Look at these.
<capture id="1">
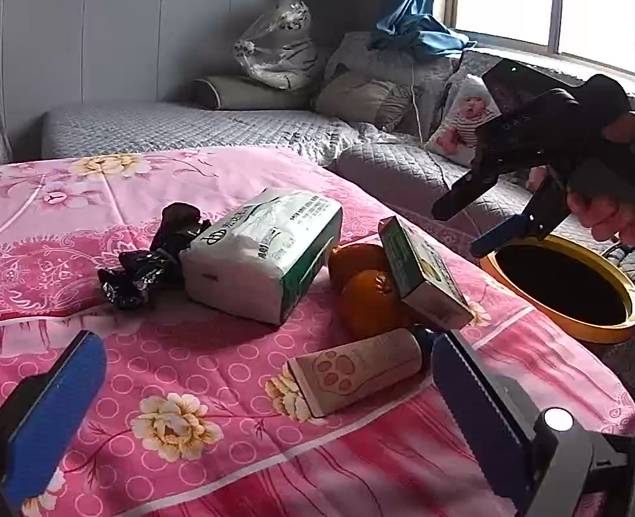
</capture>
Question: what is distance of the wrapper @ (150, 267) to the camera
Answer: 29.0 cm

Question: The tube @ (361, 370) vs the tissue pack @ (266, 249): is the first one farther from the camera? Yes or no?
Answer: No

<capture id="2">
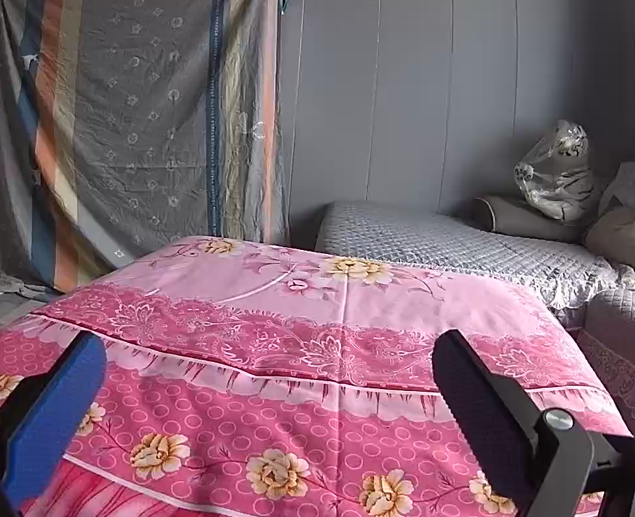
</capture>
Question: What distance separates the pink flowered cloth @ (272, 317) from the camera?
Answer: 52.0 cm

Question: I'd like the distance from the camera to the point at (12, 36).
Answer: 134.4 cm

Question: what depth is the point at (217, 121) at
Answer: 149.1 cm

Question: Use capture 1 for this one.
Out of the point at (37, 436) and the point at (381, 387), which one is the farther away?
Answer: The point at (381, 387)

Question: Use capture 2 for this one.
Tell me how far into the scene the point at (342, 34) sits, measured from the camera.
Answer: 185.8 cm

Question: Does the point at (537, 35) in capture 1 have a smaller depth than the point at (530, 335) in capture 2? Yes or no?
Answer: No

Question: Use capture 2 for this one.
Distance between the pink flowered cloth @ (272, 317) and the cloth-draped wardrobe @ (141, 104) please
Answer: 135.5 cm

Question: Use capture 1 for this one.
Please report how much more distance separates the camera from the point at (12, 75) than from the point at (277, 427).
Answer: 108.2 cm

